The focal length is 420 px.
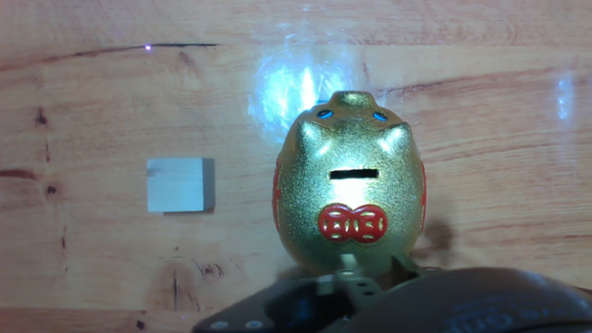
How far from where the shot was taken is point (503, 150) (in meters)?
0.424

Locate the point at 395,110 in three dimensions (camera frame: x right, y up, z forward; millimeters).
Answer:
(95, 59, 425)

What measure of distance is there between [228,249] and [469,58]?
312 millimetres

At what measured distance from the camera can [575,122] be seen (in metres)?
0.422

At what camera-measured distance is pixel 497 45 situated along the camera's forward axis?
0.421 m

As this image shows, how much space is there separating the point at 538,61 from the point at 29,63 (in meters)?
0.517

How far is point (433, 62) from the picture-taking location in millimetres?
422

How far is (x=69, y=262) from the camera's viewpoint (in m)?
0.434

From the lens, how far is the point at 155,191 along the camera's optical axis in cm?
38.3

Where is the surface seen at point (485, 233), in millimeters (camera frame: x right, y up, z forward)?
(187, -67, 428)

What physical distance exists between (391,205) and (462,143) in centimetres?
16.0

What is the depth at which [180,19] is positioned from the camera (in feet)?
1.398

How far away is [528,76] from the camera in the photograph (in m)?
0.421

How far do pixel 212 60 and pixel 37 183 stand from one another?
0.221 metres

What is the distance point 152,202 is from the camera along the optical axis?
0.383 metres

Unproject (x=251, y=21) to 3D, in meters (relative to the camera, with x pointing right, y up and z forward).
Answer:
(-0.051, 0.148, 0.425)

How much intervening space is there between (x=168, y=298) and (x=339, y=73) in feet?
0.952

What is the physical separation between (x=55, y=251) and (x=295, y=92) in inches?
11.72
